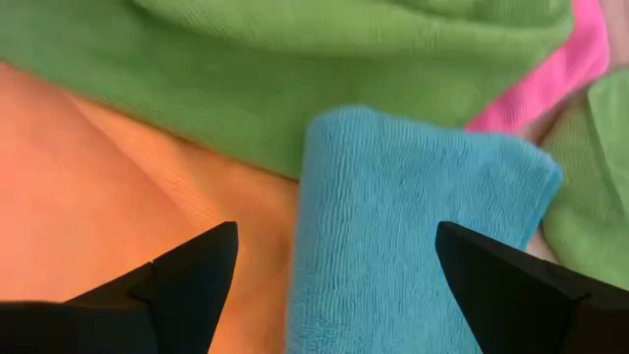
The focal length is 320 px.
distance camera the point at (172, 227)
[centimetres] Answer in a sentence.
The depth of the point at (172, 227) is 15.3 cm.
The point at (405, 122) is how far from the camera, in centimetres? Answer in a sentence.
The distance between the lens and the point at (405, 122) is 15.6 cm.
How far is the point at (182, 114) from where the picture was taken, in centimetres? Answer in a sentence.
From where the picture was taken, the point at (182, 114) is about 15.1 cm away.
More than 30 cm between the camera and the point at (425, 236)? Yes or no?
No
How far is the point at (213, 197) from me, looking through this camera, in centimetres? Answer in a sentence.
The camera sees the point at (213, 197) at a depth of 15.7 cm.
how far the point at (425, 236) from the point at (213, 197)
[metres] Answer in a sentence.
The distance from the point at (425, 236) to the point at (213, 197) is 0.111 m.
